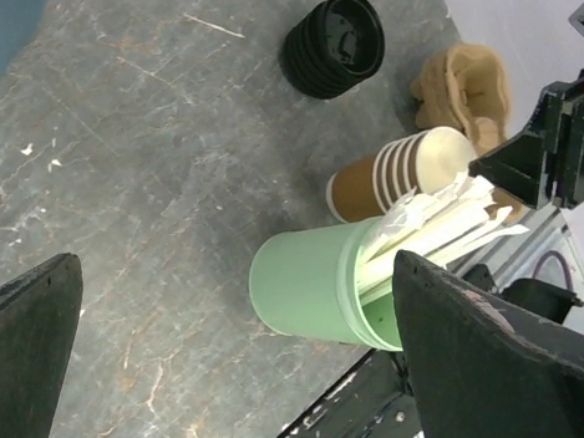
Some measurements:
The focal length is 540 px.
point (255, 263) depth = 54cm
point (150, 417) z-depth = 47cm
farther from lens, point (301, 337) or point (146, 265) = point (301, 337)
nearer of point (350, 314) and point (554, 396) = point (554, 396)
